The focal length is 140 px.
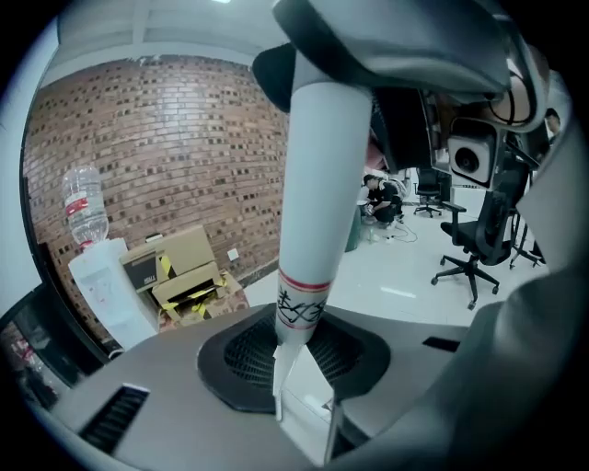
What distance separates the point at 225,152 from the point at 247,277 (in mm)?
1220

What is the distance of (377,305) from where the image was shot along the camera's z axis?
0.856 m

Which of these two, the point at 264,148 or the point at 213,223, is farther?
the point at 264,148

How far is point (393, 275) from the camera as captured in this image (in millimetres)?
1102

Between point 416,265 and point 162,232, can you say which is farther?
point 416,265

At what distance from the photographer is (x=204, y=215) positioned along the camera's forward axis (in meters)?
1.040

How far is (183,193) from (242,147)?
2.258 ft

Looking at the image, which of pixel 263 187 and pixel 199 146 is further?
pixel 263 187

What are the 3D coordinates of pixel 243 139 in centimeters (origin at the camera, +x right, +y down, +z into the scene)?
(-45.4, -88.5, 117.3)

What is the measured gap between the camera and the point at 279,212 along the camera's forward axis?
1573 millimetres

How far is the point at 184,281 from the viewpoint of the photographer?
0.649 metres

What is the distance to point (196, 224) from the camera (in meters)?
1.001

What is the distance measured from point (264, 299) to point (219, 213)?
85.5cm

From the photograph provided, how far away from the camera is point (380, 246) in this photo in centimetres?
165.2

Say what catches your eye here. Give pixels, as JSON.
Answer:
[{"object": "brick wall", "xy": [166, 148]}, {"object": "white broom handle", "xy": [317, 183]}]

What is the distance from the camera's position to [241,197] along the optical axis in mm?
1245

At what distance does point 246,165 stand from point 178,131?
67.3 centimetres

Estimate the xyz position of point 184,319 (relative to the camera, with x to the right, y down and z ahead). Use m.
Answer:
(-0.629, 0.535, 0.622)
